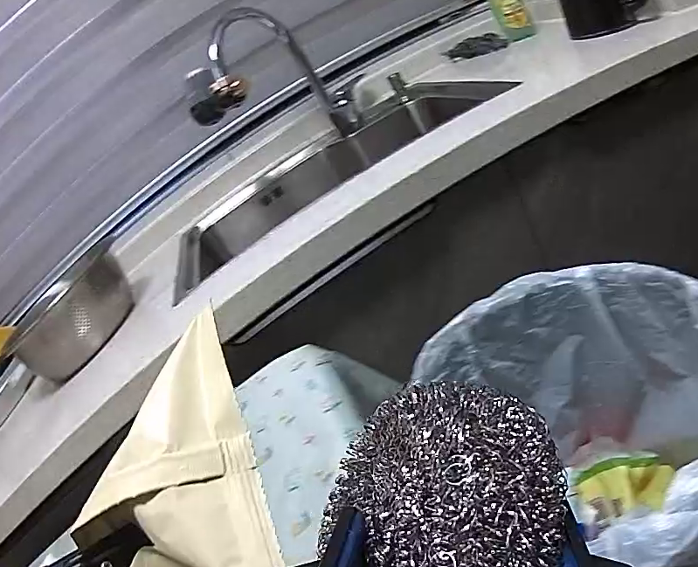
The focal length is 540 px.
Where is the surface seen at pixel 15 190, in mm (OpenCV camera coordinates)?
(-747, -241, 1031)

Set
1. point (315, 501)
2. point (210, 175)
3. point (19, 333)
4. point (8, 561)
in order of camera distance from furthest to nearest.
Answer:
point (210, 175) > point (19, 333) > point (8, 561) > point (315, 501)

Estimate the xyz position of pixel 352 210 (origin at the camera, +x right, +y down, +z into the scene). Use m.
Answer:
(0.002, -0.082, 0.613)

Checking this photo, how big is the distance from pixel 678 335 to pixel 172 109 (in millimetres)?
1056

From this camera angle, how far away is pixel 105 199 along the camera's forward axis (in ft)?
3.630

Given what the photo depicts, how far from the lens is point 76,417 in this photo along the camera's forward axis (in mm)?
627

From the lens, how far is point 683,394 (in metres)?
0.376

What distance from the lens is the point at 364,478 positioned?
12.1 cm

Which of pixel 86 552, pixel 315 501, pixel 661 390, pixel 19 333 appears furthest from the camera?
pixel 19 333

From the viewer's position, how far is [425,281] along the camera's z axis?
68.0cm

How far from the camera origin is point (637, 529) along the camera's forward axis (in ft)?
0.691

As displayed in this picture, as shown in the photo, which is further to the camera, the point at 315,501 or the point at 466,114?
the point at 466,114

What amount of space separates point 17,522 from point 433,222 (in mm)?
690

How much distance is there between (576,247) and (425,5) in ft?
2.504

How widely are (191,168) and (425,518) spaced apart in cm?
113.8

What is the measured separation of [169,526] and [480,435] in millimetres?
119

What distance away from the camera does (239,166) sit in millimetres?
1114

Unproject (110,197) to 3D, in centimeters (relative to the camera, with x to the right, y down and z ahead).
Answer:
(-52.9, -20.7, 110.9)

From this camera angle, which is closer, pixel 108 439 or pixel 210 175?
pixel 108 439

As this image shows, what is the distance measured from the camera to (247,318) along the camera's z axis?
61.7 cm

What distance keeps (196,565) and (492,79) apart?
83.0 centimetres

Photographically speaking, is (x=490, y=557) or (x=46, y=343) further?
(x=46, y=343)

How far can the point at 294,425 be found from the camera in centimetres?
45.6
